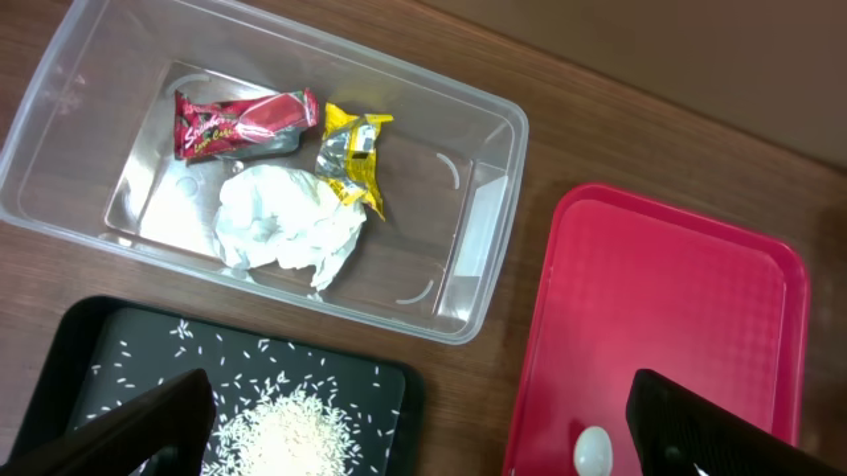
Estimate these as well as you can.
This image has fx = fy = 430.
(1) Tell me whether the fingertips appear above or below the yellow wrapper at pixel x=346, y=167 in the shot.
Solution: The fingertips appear below the yellow wrapper at pixel x=346, y=167 in the shot.
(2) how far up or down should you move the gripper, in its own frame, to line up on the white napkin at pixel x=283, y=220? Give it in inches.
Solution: The up/down move of the end effector in its own frame that lines it up with the white napkin at pixel x=283, y=220 is 2.7 in down.
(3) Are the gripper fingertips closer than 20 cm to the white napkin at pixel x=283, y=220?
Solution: no
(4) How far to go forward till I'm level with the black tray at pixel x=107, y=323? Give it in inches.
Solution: That'd be 8.1 in.
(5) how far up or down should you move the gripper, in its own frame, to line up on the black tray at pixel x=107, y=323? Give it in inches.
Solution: The gripper's vertical error to the black tray at pixel x=107, y=323, expressed in its own frame, is 5.5 in down.
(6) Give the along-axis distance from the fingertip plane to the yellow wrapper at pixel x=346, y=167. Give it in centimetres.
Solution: Looks like 26.9 cm.
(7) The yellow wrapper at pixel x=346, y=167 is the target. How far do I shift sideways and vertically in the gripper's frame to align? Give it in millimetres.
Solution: The in-plane displacement from the gripper axis to the yellow wrapper at pixel x=346, y=167 amounts to 64 mm left and 30 mm down.
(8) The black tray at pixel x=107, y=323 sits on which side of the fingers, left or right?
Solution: Looks like left.
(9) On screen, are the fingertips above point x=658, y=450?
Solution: Yes.
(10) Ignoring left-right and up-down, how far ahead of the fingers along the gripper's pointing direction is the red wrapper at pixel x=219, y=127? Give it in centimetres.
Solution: Roughly 28.1 cm ahead of the tips.
